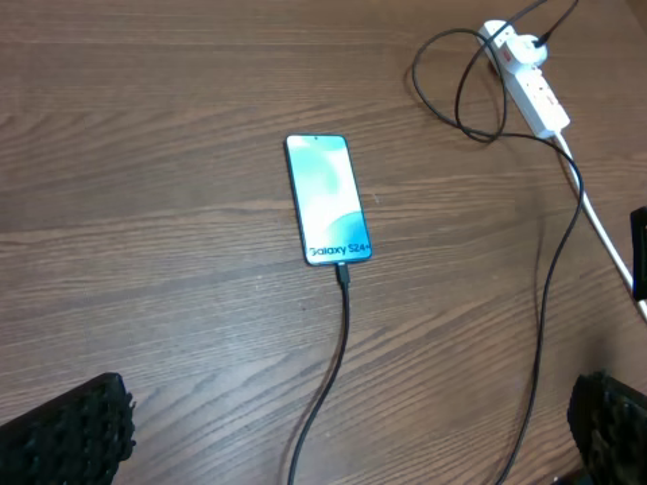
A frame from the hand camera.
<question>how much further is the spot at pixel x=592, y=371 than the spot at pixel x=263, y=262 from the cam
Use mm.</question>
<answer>69</answer>
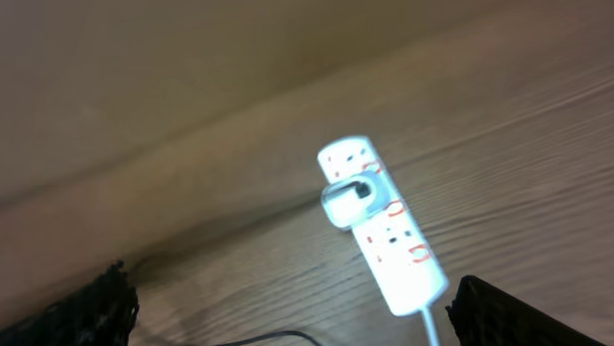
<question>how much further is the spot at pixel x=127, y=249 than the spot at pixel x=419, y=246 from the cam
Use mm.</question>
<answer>116</answer>
